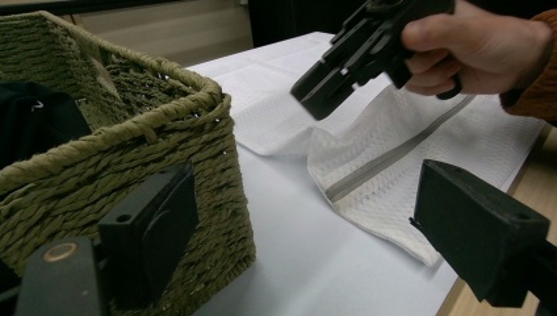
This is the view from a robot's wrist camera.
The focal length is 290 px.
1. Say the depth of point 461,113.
about 33.9 cm
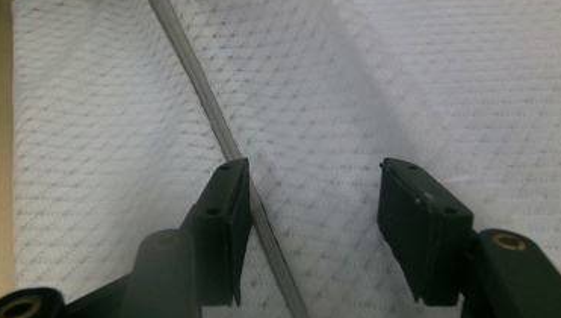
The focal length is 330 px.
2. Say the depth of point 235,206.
about 7.4 cm
